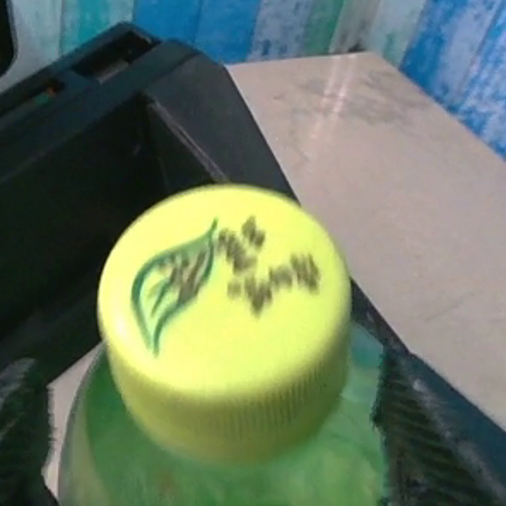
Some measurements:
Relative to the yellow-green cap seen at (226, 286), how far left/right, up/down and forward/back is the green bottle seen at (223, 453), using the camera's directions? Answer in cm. Left by 0 centimeters, down by 2 centimeters, back by 0 centimeters.
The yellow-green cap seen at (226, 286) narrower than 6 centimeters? Yes.
